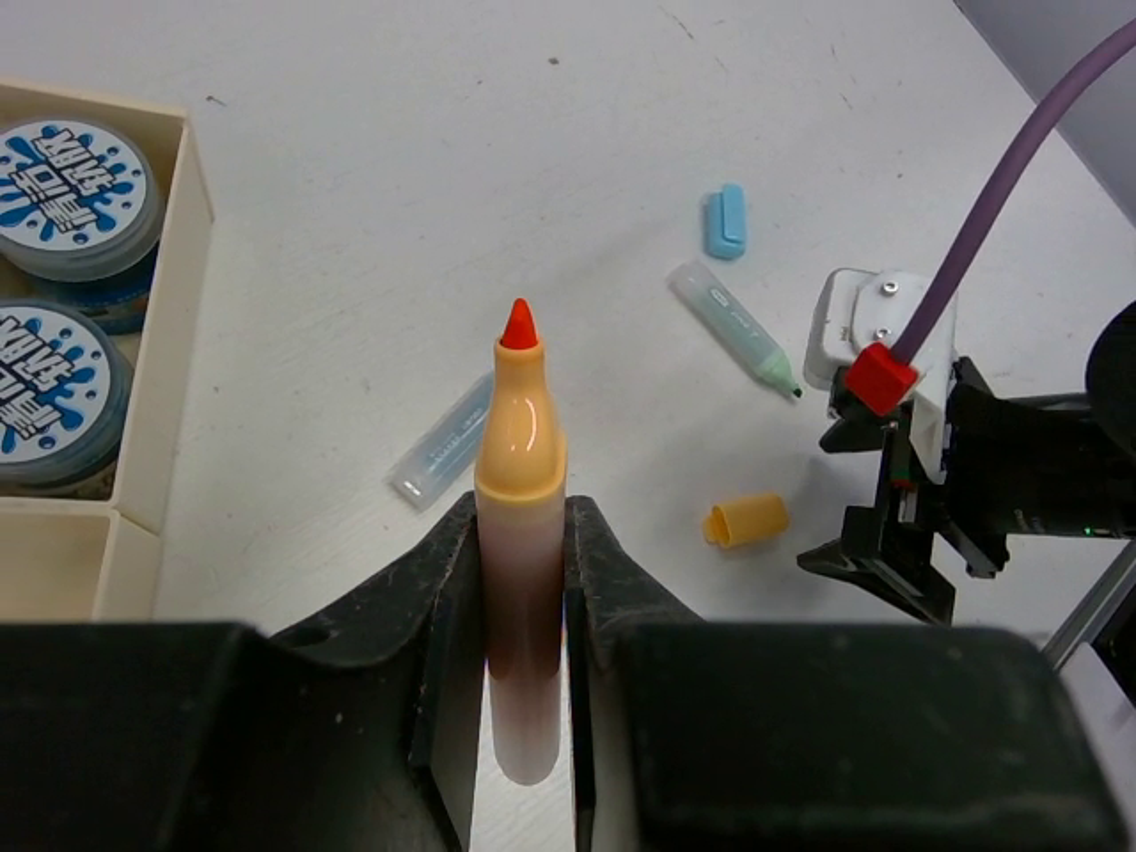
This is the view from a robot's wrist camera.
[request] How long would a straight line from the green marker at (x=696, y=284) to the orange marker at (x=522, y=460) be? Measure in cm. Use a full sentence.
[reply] The distance from the green marker at (x=696, y=284) to the orange marker at (x=522, y=460) is 33.5 centimeters.
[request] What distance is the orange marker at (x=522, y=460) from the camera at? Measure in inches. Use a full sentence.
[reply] Seen from the camera, the orange marker at (x=522, y=460) lies at a depth of 4.0 inches.
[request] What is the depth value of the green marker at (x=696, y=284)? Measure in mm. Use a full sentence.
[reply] The distance from the camera to the green marker at (x=696, y=284) is 412 millimeters.
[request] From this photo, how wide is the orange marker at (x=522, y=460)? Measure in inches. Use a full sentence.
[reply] In reality, the orange marker at (x=522, y=460) is 0.5 inches wide.
